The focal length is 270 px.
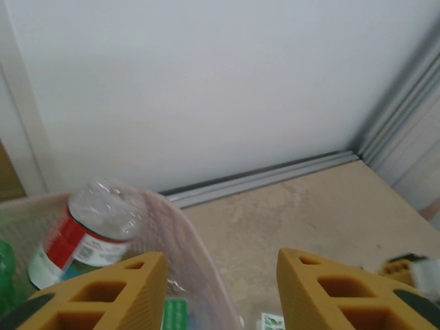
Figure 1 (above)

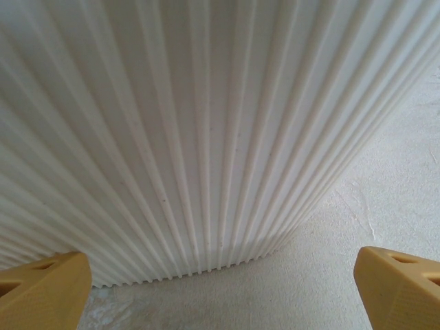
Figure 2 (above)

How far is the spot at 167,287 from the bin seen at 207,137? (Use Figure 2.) 10.9 centimeters
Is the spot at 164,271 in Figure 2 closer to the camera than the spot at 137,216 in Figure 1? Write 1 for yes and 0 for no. 1
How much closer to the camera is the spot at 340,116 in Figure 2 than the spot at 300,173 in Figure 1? 71.1 centimeters
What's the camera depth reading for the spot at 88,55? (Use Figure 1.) 39.6 centimeters
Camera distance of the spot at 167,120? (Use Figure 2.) 5.6 centimeters
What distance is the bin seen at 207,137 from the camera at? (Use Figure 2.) 6.2 centimeters
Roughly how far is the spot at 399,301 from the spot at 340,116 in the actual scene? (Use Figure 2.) 5.3 centimeters
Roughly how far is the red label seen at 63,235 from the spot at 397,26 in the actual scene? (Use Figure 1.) 80.5 centimeters
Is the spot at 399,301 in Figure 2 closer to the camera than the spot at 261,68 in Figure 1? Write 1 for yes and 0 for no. 1
